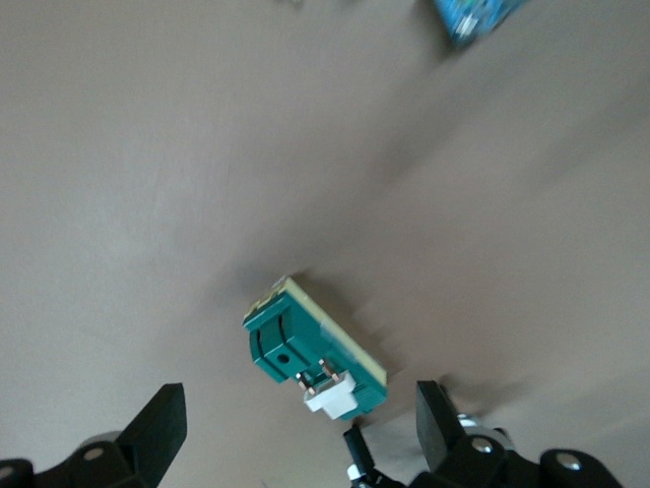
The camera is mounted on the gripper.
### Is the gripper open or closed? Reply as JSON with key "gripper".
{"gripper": "open"}

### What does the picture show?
A teal and white electrical part with a cream edge lies on a plain pale surface between black gripper fingers, with a blurry blue item at the top edge.

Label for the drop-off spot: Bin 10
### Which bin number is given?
The bin number given is 10.

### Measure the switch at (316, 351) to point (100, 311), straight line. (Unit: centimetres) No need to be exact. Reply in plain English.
The distance separating the switch at (316, 351) and point (100, 311) is roughly 19 centimetres.

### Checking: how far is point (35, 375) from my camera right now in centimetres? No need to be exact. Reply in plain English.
The camera is separated from point (35, 375) by 37 centimetres.

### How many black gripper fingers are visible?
Two fingers

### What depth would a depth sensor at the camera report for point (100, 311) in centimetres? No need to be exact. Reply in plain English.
Point (100, 311) has a depth from the camera of 32 centimetres.

